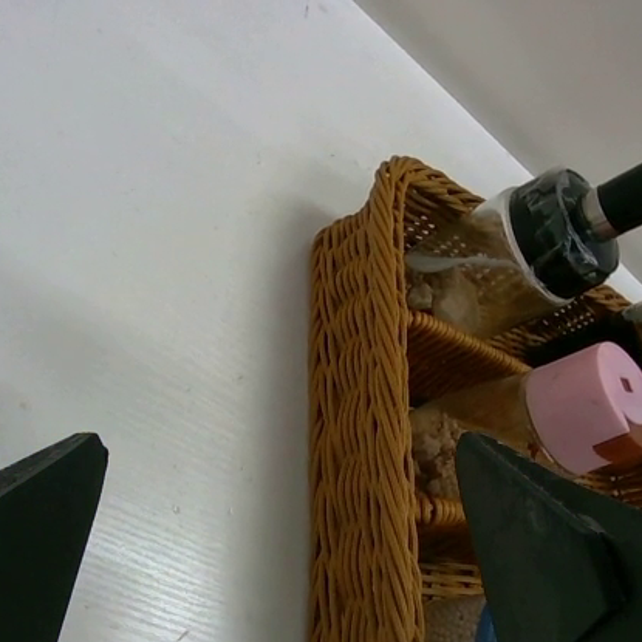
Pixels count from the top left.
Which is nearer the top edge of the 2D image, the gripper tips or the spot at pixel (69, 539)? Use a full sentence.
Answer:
The gripper tips are closer to the top edge than the spot at pixel (69, 539).
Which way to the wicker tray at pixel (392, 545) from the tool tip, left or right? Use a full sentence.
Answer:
With the gripper as reference, the wicker tray at pixel (392, 545) sits to the right.
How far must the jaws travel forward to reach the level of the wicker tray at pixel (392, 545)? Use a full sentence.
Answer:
The along-axis distance from the fingertips to the wicker tray at pixel (392, 545) works out to 0.009 m.
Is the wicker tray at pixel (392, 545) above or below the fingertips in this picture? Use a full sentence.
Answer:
In the picture, the wicker tray at pixel (392, 545) is below the fingertips.
